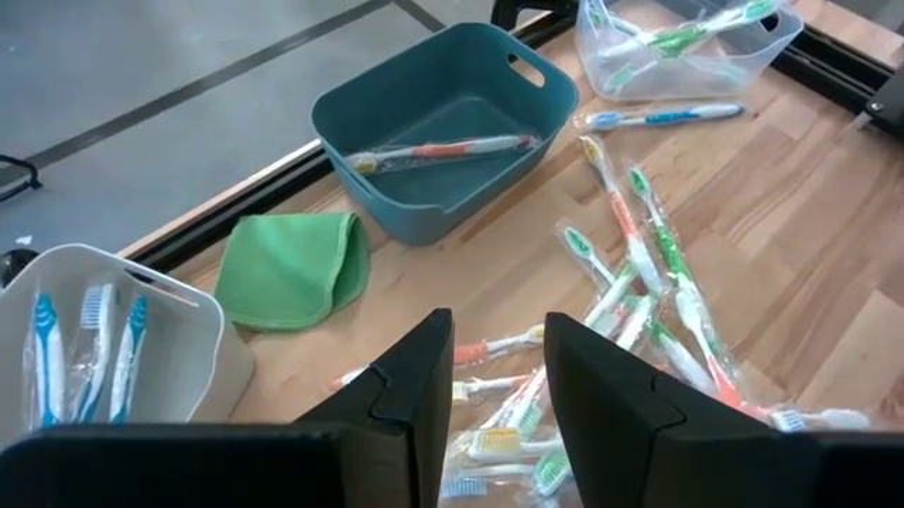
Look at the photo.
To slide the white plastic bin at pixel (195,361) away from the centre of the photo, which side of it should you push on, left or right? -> right
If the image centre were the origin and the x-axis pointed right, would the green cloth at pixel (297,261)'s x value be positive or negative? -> negative
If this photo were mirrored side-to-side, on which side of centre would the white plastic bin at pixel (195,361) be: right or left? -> right
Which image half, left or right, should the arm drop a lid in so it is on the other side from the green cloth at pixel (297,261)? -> right
